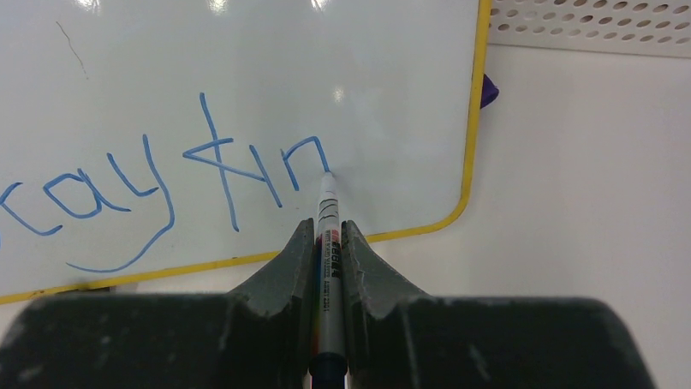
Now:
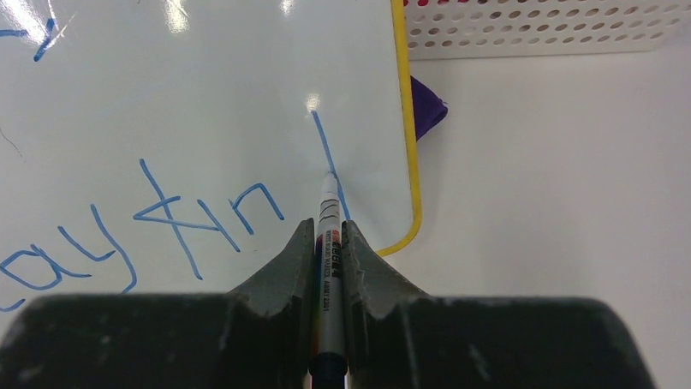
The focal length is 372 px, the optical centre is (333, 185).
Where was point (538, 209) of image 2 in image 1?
[581, 209]
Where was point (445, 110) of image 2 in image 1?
[497, 92]
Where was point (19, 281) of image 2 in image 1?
[60, 206]
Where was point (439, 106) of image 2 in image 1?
[492, 88]
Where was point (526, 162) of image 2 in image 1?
[574, 161]
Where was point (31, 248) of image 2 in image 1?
[77, 172]
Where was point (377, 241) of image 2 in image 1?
[420, 216]
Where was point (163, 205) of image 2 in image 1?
[215, 146]
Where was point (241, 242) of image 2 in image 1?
[285, 197]
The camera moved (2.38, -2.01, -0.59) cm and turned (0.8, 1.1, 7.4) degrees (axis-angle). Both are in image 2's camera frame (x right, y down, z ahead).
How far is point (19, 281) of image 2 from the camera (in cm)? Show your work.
Match in image 1: (60, 206)
Lens distortion: small
With the camera's turn undone = (60, 206) rotated by (-0.8, -1.1, -7.4) degrees = (54, 248)
Shift in x = 54 - 19 = 35 px
Pixels from centre = 54 - 333 = -279 px
Depth = (focal length * move right - pixels from centre * move ahead) / shift = (372 * 2.38 - (-279) * (-0.59)) / 35 = (885.36 - 164.61) / 35 = 720.75 / 35 = 20.6 cm
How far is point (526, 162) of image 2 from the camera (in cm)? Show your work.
Match in image 1: (574, 161)
Lens distortion: small
With the camera's turn undone = (574, 161) rotated by (-0.8, -1.1, -7.4) degrees = (559, 136)
Shift in x = 559 - 526 = 33 px
Pixels from centre = 559 - 333 = 226 px
Depth = (focal length * move right - pixels from centre * move ahead) / shift = (372 * 2.38 - 226 * (-0.59)) / 33 = (885.36 - (-133.34)) / 33 = 1018.7 / 33 = 30.9 cm
